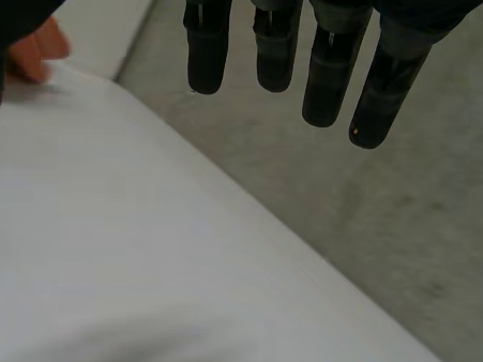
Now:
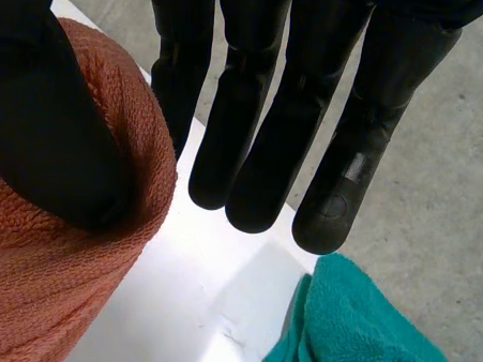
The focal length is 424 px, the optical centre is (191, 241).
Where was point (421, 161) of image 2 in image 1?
out of view
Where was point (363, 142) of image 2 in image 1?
moved
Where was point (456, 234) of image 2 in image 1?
out of view
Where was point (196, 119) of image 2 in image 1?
[401, 327]
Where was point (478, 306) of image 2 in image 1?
out of view
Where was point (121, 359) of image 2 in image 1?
out of view
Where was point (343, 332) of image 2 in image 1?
out of view
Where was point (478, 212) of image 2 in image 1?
out of view
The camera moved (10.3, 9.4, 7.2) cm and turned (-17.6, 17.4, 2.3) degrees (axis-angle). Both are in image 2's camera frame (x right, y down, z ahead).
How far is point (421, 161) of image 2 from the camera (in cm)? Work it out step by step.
In image 1: out of view, so can't triangulate
Estimated depth: about 55.3 cm
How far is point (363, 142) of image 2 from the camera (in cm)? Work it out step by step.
In image 1: it moved, so can't triangulate
Estimated depth: about 11.8 cm
